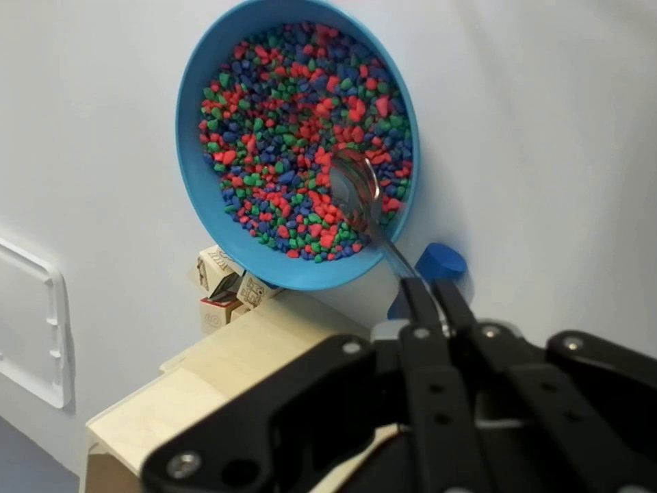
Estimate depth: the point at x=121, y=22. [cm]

43.8

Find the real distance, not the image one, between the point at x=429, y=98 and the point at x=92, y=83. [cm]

33.4

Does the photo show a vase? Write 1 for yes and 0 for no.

0

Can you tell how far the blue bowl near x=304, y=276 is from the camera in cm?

34.2

